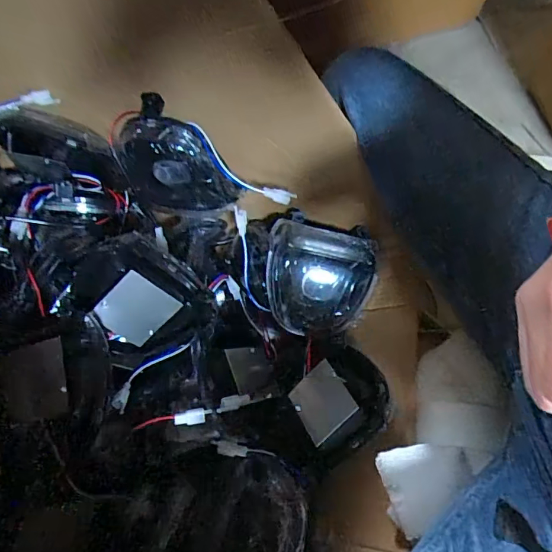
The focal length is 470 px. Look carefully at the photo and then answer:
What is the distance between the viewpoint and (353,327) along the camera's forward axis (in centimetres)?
57.4

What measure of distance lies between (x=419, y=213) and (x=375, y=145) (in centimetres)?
9.1

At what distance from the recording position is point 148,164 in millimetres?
518

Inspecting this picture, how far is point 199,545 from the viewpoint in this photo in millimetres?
471

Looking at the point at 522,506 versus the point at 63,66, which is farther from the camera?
the point at 63,66

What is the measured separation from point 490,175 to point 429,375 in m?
0.21

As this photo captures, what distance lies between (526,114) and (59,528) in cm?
101.8

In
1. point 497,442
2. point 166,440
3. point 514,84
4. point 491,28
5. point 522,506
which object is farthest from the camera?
point 491,28

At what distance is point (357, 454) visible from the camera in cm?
47.8

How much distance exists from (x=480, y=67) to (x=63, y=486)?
3.308ft

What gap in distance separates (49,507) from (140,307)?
8.35 inches

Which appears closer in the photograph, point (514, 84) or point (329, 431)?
point (329, 431)

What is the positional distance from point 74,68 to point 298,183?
0.825 ft

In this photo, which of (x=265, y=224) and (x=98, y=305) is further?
(x=265, y=224)

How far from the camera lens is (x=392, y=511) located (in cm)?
43.0

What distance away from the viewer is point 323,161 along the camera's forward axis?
0.48 metres

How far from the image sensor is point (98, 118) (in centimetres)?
51.6

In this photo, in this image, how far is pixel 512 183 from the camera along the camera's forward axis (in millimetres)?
430

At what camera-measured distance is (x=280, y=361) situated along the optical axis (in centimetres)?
58.3

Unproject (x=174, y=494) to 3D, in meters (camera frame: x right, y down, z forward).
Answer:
(-0.108, 0.232, 0.497)

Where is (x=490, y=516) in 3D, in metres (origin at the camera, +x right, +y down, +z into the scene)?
(0.160, 0.179, 0.350)

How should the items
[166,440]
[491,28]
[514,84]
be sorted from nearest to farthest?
[166,440], [514,84], [491,28]

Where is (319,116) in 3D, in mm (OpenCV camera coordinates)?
(40, -148, 436)
